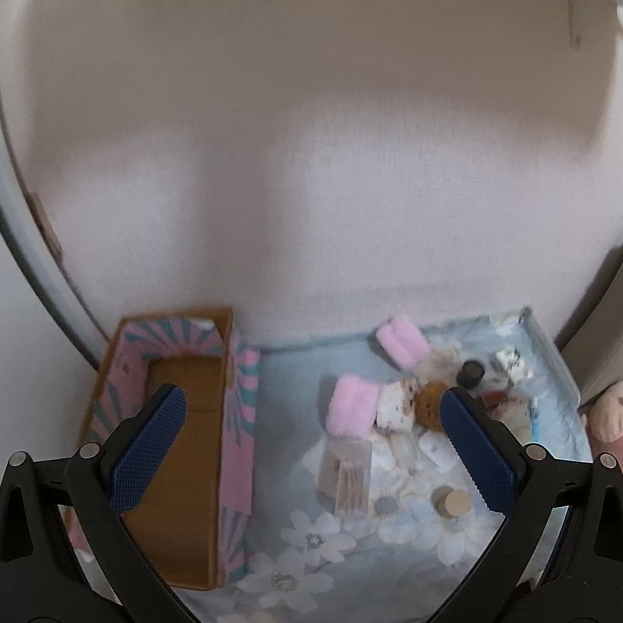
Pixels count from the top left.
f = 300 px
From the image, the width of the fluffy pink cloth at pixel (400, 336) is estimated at 6cm.
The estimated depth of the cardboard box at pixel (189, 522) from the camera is 27cm.
